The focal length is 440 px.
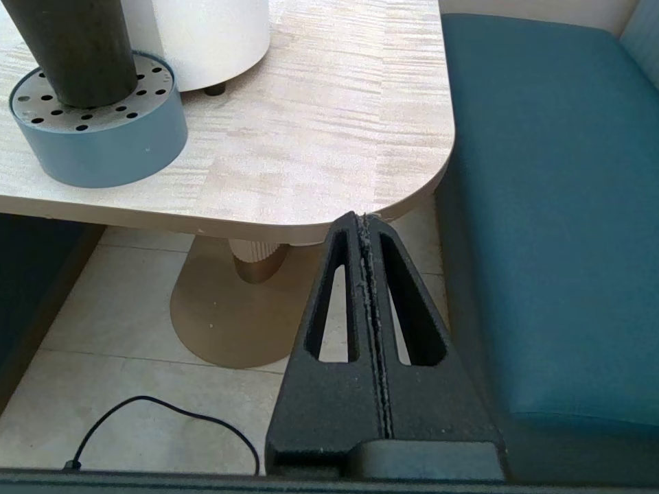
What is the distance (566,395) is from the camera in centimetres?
53.7

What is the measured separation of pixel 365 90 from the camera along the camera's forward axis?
403 mm

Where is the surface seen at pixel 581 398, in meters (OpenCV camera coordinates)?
(0.306, 0.185, 0.536)

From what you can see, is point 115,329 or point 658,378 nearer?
point 658,378

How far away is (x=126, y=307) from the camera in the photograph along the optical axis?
44.83 inches

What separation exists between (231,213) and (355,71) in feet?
0.69

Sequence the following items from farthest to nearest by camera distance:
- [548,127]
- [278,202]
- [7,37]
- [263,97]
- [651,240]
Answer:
[548,127] → [651,240] → [7,37] → [263,97] → [278,202]

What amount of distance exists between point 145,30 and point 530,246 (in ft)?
1.92

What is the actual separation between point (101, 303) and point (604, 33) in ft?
4.87

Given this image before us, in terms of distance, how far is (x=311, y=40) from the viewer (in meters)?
0.47

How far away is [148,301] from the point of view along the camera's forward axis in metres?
1.15

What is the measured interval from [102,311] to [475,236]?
0.95m

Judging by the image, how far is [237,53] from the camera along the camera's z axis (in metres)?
0.40

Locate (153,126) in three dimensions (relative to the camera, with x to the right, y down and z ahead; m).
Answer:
(-0.129, -0.088, 0.318)

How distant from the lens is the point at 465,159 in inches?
32.84

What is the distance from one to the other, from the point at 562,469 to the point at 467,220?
40.8 cm

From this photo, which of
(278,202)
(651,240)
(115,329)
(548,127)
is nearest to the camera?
(278,202)

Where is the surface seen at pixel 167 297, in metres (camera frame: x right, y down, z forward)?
(-0.430, 0.134, 1.159)

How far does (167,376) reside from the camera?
1.02m

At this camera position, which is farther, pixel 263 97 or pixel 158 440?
pixel 158 440

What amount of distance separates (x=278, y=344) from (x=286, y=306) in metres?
0.11

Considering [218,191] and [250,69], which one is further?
[250,69]

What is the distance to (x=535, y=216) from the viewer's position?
28.16 inches
